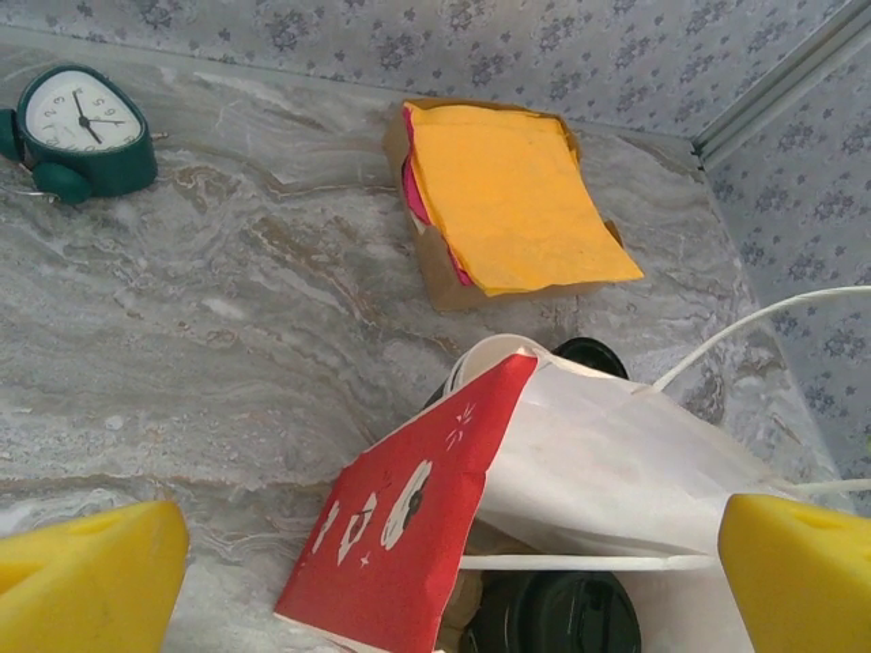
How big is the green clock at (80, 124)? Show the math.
Actual size ≈ 9.8 cm
Opposite edges: (63, 65), (101, 196)
Size in pixels = √((101 - 63)² + (196 - 65)²) = 136 px
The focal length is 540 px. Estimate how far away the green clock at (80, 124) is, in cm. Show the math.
Distance from the camera = focal length · actual size / size in pixels = 540 · 9.8 / 136 = 38.9 cm
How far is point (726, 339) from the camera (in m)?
0.659
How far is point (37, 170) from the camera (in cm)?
37.7
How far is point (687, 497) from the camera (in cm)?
26.9
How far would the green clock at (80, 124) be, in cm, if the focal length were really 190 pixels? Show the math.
Distance from the camera = focal length · actual size / size in pixels = 190 · 9.8 / 136 = 13.7 cm
